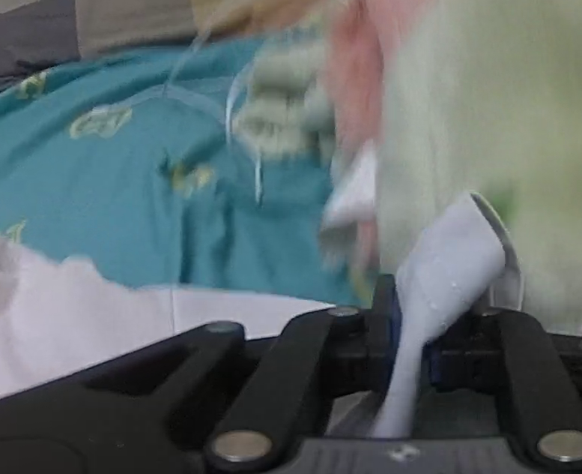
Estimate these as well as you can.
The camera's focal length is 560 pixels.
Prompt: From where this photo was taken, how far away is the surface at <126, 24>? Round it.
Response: The surface at <126, 24> sits about 69 centimeters away.

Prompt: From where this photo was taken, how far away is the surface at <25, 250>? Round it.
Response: The surface at <25, 250> sits about 32 centimeters away.

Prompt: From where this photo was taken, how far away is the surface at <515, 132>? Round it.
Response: The surface at <515, 132> sits about 17 centimeters away.

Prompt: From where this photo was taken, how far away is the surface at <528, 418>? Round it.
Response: The surface at <528, 418> sits about 6 centimeters away.

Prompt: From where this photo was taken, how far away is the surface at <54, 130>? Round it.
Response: The surface at <54, 130> sits about 52 centimeters away.

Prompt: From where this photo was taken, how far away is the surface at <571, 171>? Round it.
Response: The surface at <571, 171> sits about 15 centimeters away.

